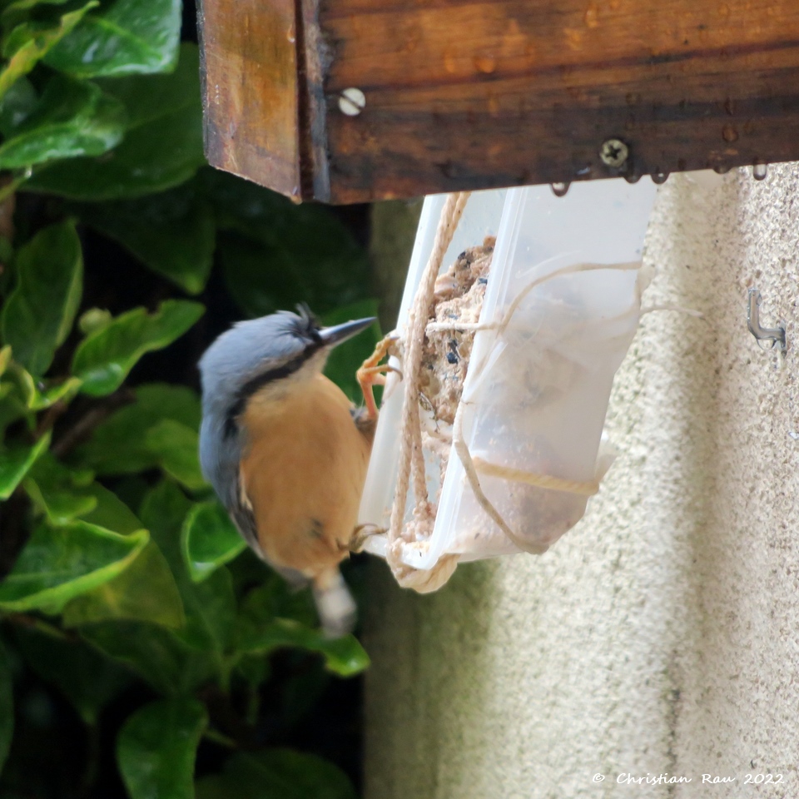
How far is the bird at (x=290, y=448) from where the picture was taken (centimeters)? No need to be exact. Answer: It's 45 cm away.
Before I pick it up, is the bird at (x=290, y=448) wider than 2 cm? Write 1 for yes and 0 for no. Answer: 1
